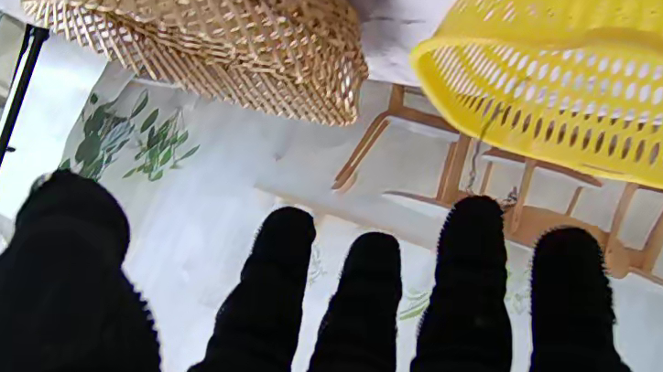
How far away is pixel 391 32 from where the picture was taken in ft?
1.238

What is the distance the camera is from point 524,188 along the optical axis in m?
0.695

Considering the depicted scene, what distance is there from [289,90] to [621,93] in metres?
0.289

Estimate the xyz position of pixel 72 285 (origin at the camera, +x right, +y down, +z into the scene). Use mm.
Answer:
(-33, 12, 63)

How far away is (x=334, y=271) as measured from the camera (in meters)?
0.759

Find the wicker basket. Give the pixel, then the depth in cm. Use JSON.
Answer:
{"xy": [208, 22], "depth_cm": 28.1}

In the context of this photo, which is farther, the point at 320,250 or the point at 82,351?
the point at 320,250

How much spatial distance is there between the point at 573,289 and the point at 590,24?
0.088m

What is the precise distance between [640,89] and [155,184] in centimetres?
85.4

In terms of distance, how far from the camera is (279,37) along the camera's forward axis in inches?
11.53

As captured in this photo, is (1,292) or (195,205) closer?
(1,292)

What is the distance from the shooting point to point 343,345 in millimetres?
115

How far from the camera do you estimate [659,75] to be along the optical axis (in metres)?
0.268

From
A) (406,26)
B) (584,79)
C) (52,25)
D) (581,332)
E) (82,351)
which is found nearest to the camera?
(82,351)

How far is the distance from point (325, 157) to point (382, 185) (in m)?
0.113

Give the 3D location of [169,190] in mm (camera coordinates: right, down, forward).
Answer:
(-303, 8, 936)

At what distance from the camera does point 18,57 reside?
4.354ft

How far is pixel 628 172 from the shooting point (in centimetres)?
27.9
